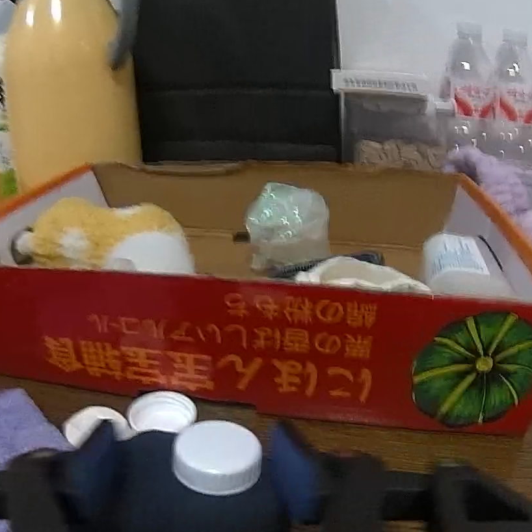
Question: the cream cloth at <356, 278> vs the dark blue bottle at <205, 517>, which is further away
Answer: The cream cloth

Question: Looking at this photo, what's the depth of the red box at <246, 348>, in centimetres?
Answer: About 19.9 centimetres

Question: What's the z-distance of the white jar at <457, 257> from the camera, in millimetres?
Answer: About 201 millimetres

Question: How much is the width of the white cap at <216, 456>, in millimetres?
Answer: About 22 millimetres

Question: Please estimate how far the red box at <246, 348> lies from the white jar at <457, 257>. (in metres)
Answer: About 0.109 metres

